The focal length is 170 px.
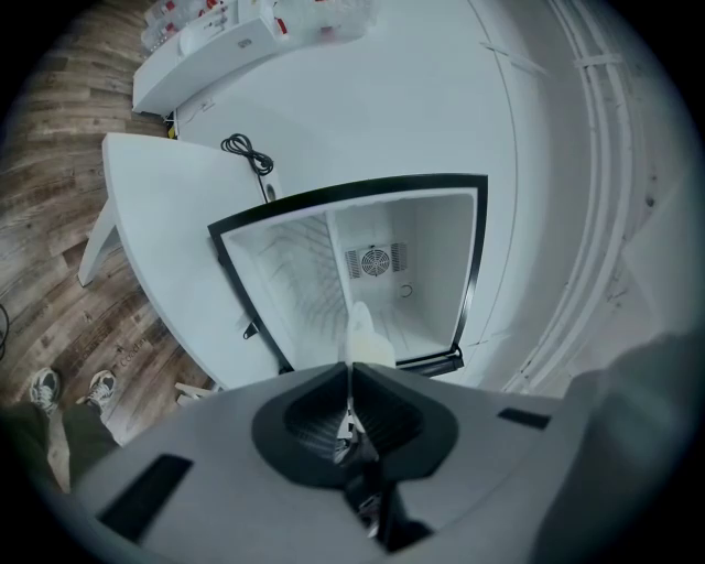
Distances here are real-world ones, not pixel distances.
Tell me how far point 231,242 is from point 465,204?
0.391m

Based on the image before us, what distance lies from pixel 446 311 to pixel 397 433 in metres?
0.363

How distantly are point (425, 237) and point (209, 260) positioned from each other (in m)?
0.480

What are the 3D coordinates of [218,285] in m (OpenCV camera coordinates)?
(-0.243, 0.007, 0.258)

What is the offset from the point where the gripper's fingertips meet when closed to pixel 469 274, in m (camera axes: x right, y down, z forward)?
(0.215, -0.067, 0.165)

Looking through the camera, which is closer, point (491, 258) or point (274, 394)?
point (274, 394)

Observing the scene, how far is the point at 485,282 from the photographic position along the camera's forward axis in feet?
3.486

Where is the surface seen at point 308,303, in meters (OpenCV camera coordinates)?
(-0.140, 0.071, 0.538)

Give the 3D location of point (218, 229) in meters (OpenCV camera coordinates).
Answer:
(-0.214, -0.085, 0.221)

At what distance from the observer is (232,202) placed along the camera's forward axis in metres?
0.313

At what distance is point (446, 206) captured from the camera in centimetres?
27.4

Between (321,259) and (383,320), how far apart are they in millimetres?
267

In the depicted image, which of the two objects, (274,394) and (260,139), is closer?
(274,394)

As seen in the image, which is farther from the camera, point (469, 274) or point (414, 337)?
point (414, 337)

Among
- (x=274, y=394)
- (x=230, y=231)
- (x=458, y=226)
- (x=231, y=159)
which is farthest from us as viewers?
(x=231, y=159)

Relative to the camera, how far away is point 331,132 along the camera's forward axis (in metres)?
0.586

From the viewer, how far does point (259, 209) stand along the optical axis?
0.694ft

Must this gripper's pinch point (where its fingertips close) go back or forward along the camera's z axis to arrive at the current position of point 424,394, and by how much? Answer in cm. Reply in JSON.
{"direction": "back", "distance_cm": 4.9}

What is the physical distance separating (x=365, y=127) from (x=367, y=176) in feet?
0.768

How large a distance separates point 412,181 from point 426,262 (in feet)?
0.901

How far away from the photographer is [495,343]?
1.487 m

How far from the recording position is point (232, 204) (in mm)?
314

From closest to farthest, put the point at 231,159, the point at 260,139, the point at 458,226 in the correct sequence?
the point at 458,226
the point at 231,159
the point at 260,139

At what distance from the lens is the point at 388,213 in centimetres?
41.3

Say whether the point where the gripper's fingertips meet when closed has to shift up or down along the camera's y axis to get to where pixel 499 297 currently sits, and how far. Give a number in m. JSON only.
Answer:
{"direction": "down", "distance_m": 0.086}

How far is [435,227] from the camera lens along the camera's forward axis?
13.41 inches

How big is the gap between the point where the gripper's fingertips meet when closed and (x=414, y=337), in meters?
0.372
